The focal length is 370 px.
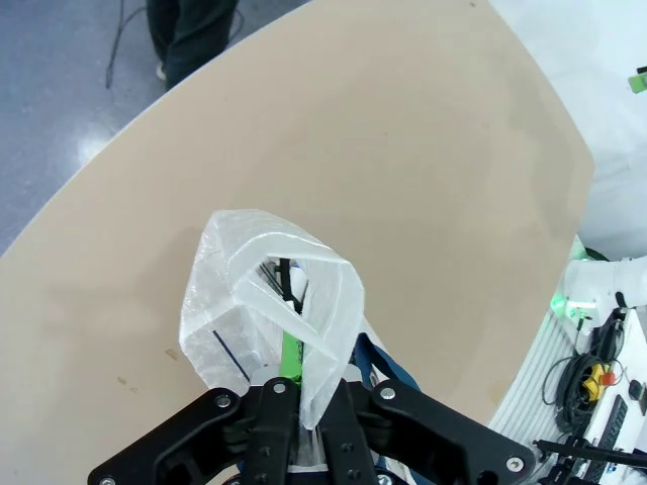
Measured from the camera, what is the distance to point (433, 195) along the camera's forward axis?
44.4 cm

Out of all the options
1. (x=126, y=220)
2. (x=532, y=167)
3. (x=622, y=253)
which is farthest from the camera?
(x=622, y=253)

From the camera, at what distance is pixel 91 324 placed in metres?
0.291

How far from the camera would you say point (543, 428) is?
0.694 metres

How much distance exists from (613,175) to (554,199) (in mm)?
1047

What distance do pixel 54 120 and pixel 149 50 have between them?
17.59 inches

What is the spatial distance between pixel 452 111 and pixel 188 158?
14.11 inches

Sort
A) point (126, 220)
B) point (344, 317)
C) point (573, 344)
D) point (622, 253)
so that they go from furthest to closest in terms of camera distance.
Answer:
point (622, 253) → point (573, 344) → point (126, 220) → point (344, 317)

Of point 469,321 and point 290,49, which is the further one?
point 469,321

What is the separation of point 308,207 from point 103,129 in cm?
108.7

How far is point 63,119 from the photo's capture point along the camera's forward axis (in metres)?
1.017

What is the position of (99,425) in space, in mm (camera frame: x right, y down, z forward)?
(-218, 174, 281)

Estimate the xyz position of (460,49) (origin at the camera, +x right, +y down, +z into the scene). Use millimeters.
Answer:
(220, -317, 498)

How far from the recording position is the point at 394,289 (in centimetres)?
41.0

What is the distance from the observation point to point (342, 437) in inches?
3.36

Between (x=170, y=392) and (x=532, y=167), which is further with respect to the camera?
(x=532, y=167)

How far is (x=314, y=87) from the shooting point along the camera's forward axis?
0.396 meters

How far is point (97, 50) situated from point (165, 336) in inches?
52.46

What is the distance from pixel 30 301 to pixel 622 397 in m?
1.433

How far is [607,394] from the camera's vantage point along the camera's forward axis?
78.8 cm

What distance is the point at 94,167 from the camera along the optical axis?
11.88 inches

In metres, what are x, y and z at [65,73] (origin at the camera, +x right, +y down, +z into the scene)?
(-0.966, -0.653, 1.018)

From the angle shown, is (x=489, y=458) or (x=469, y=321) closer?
(x=489, y=458)
